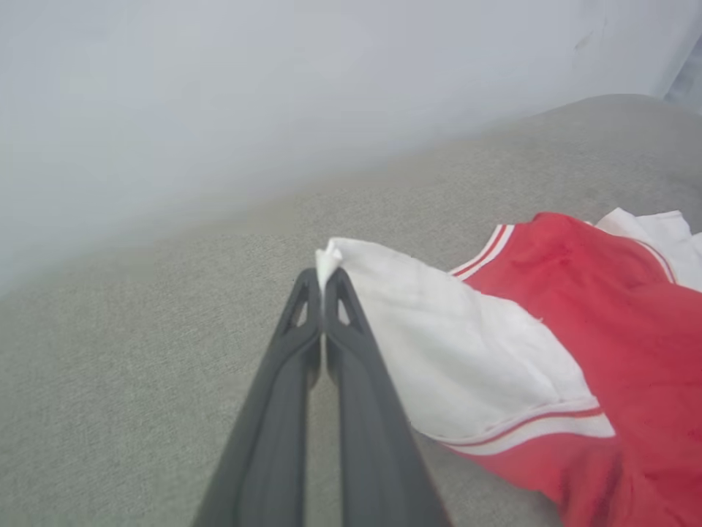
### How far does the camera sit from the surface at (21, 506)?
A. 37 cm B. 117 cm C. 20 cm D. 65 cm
C. 20 cm

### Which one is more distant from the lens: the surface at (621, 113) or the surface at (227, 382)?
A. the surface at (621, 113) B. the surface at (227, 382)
A. the surface at (621, 113)

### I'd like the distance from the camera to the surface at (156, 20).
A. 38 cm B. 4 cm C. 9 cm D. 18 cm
A. 38 cm

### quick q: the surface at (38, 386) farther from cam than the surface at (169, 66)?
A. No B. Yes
A. No

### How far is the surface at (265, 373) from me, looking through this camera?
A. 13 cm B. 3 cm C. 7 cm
C. 7 cm

